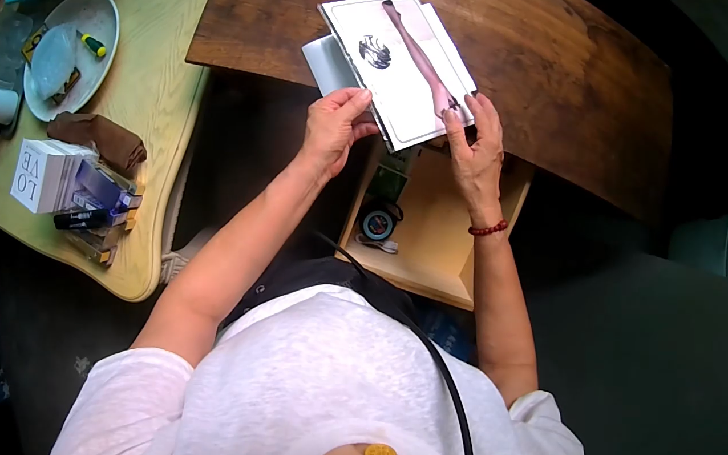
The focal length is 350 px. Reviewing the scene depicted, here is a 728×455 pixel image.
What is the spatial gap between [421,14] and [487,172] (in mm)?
251

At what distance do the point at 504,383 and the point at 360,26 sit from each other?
0.449m

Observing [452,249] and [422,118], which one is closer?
[422,118]

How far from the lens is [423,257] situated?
65.4cm

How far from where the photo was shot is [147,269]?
1.850 ft

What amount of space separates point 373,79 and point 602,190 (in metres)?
0.419

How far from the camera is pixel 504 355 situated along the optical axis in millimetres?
372

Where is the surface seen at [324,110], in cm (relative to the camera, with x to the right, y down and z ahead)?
(-4.1, -12.9, 37.3)

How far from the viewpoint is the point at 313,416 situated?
0.661ft

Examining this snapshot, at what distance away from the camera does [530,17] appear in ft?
1.468

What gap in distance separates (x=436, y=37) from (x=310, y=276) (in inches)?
14.33

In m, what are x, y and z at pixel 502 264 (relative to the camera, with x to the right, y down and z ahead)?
(0.158, 0.042, 0.376)

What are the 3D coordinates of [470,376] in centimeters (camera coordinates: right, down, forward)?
(8.9, 11.8, 25.6)

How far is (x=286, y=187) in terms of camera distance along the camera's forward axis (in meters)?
0.352

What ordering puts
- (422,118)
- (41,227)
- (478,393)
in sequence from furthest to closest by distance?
(41,227) → (422,118) → (478,393)

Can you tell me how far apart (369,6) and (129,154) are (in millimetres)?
460

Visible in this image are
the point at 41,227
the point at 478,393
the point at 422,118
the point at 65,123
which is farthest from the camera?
the point at 41,227

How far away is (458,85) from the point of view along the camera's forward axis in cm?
43.8

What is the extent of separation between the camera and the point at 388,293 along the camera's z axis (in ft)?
1.411

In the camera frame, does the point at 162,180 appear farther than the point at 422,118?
Yes

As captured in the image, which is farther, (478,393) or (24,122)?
(24,122)

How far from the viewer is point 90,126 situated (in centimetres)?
49.2

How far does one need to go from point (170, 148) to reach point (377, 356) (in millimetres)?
506
